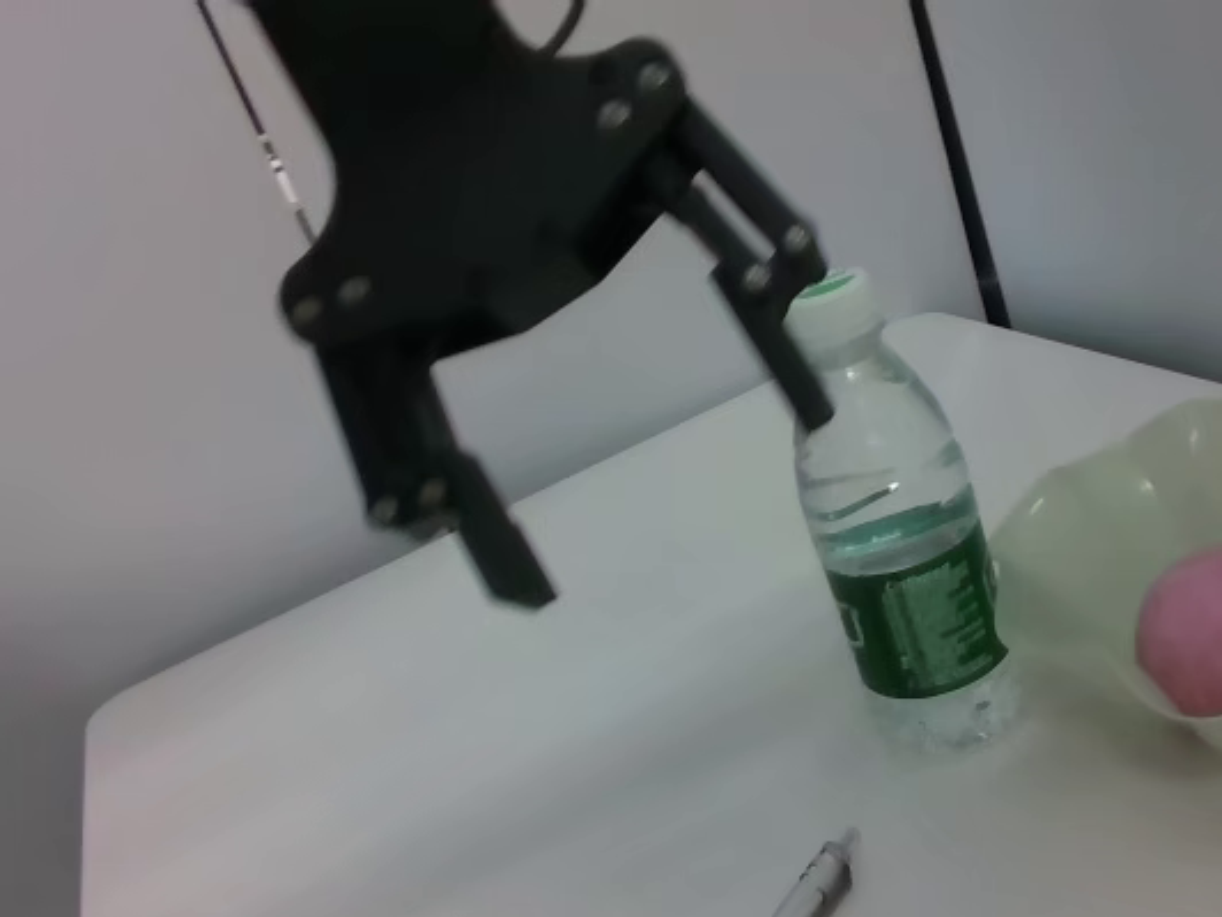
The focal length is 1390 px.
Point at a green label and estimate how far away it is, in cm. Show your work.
Pixel: (915, 621)
Edge pixels: (851, 644), (993, 598)
Span in the image = √((993 − 851)² + (644 − 598)²) = 149 px
Real span ≈ 5.3 cm
Depth = focal length × real span ÷ span in the image = 1390 × 5.3 ÷ 149 = 49.4 cm
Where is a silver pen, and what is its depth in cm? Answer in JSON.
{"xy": [818, 890], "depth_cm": 46.0}
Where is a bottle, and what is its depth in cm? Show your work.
Pixel: (885, 492)
Edge pixels: (811, 536), (969, 487)
Span in the image = √((969 − 811)² + (536 − 487)²) = 165 px
Real span ≈ 5.7 cm
Depth = focal length × real span ÷ span in the image = 1390 × 5.7 ÷ 165 = 48.0 cm
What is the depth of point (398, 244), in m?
0.31
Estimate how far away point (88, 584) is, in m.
0.81
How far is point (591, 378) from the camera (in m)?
0.90
